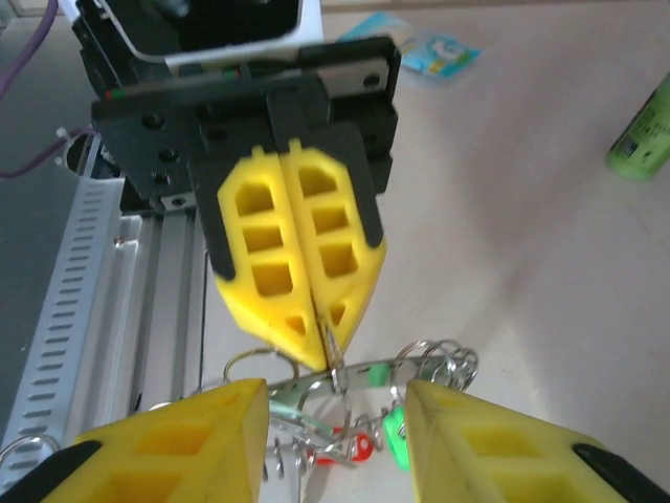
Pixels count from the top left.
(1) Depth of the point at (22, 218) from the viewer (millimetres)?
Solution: 382 millimetres
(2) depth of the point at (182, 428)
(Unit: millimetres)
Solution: 72 millimetres
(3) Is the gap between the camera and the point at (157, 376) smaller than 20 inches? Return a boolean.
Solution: True
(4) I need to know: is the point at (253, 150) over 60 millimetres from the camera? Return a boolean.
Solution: True
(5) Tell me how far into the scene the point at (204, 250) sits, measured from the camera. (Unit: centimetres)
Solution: 36.8 centimetres
